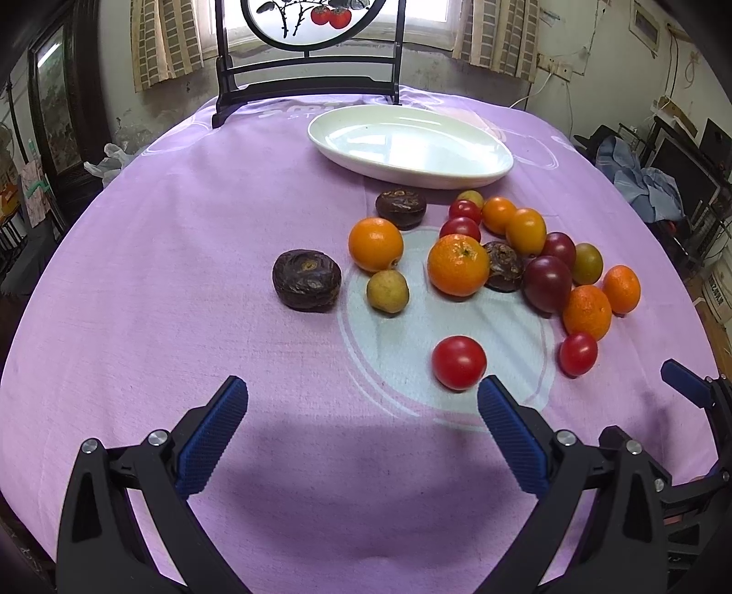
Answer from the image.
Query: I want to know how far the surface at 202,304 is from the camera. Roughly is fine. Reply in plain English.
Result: I'd say 18 cm.
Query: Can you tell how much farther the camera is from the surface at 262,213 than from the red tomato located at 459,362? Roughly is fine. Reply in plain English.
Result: My estimate is 10 cm.
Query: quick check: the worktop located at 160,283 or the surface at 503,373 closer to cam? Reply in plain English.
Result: the surface at 503,373
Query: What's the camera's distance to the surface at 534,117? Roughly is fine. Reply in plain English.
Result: 51 cm or so.
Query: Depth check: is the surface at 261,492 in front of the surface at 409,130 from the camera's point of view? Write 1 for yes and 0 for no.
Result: 1
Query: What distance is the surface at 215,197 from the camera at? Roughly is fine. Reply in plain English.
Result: I'd estimate 25 cm.
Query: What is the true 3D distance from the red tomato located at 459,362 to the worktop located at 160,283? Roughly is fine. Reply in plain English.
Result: It comes to 22 cm.
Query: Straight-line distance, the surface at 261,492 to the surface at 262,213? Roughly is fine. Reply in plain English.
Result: Around 22 cm.
